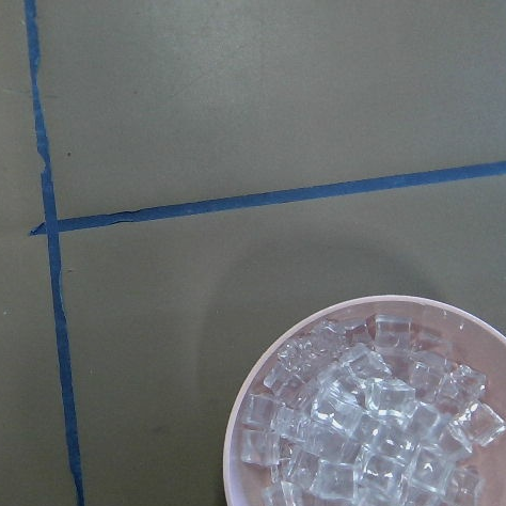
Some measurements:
Q: Planning a pinch grasp: is the ice @ (x=481, y=424) narrower than the 60 millimeters finger gap? (Y/N)
A: Y
Q: What's the camera's distance to the ice @ (x=481, y=424)?
A: 332 millimeters
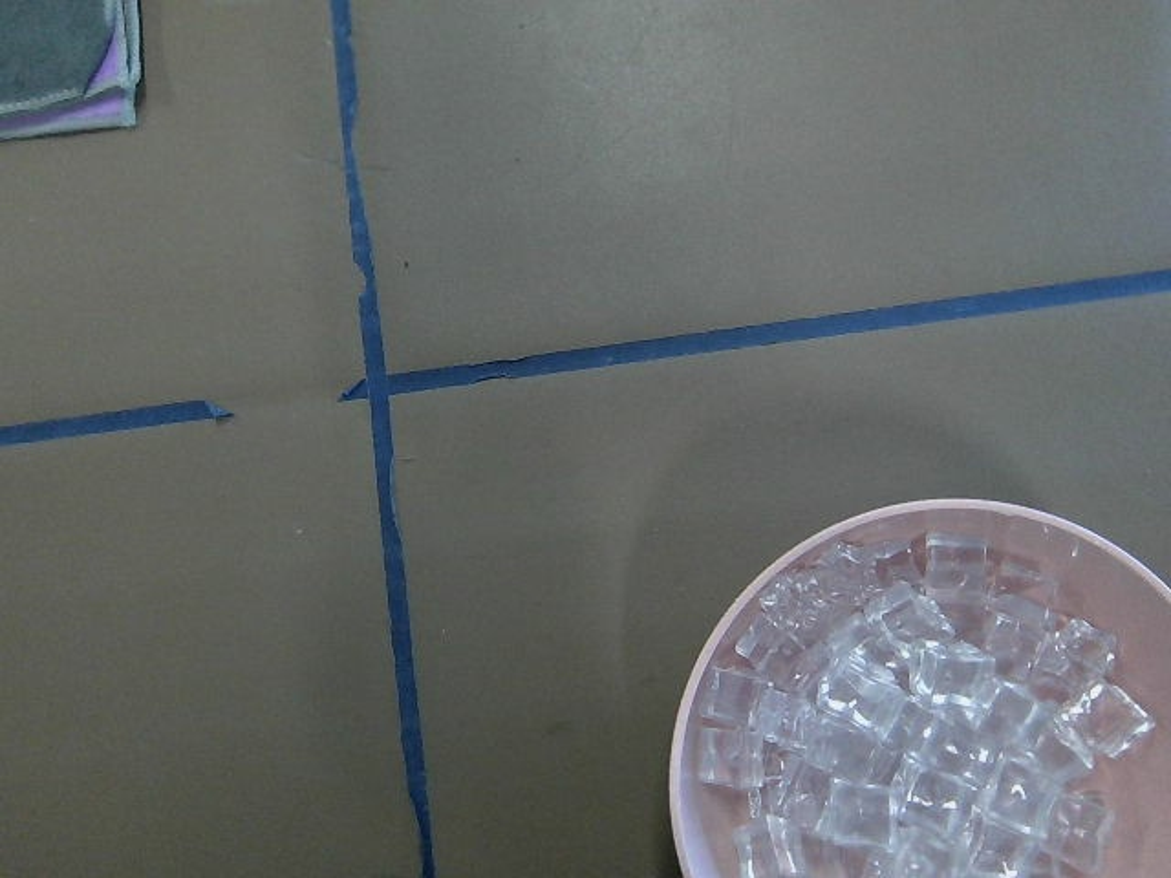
Q: What's the camera's distance to the ice @ (x=1104, y=714)?
A: 333 millimeters
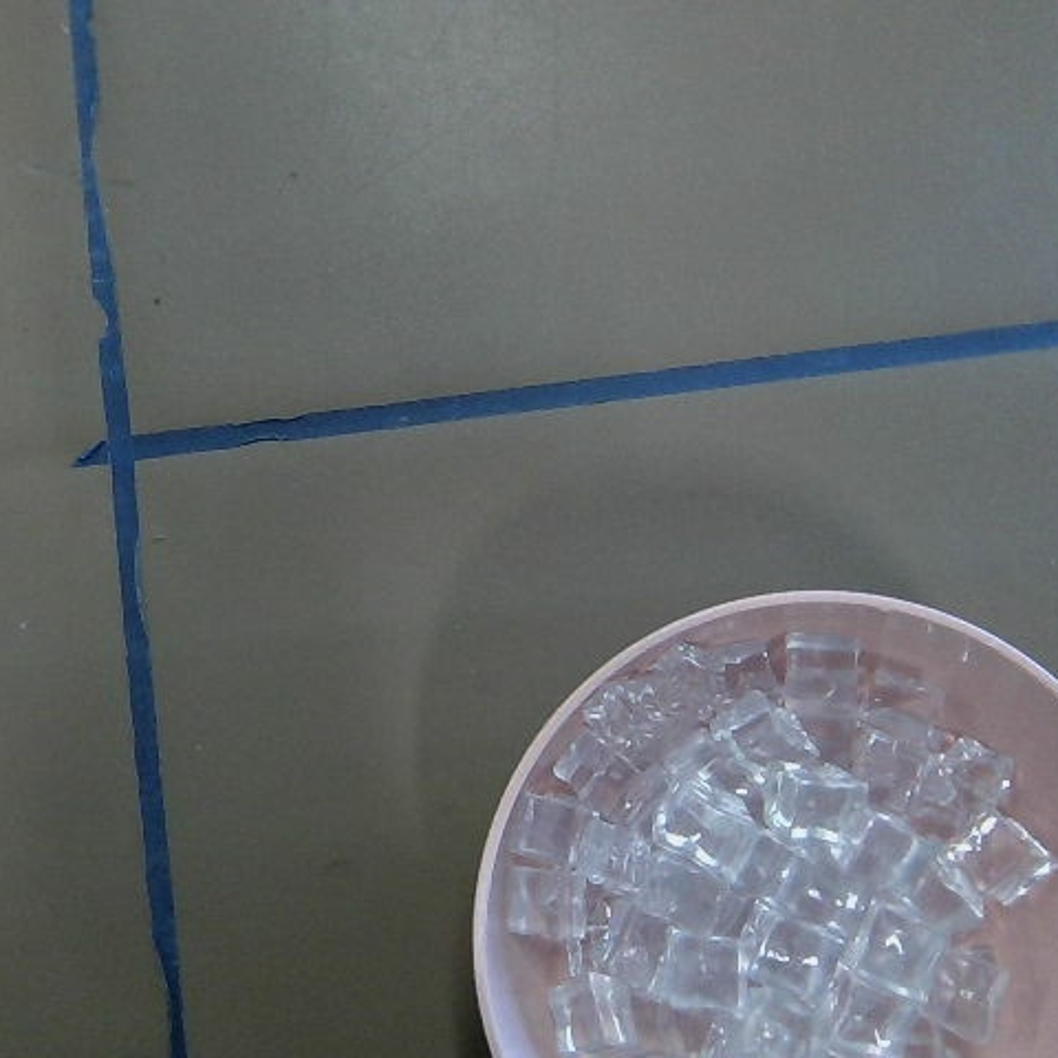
Q: What's the camera's distance to the ice @ (x=1006, y=860)?
A: 333 millimeters
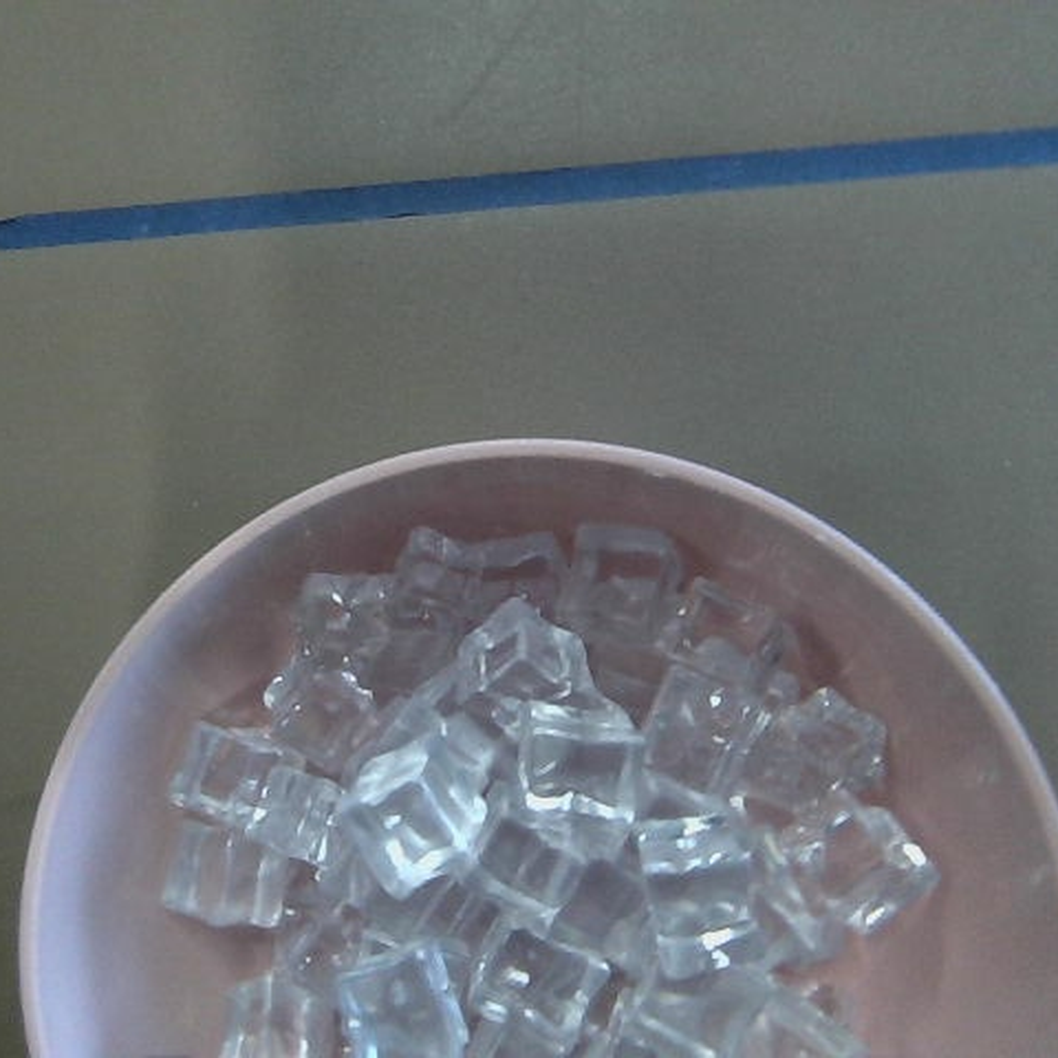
Q: What's the camera's distance to the ice @ (x=223, y=876)?
A: 250 millimeters
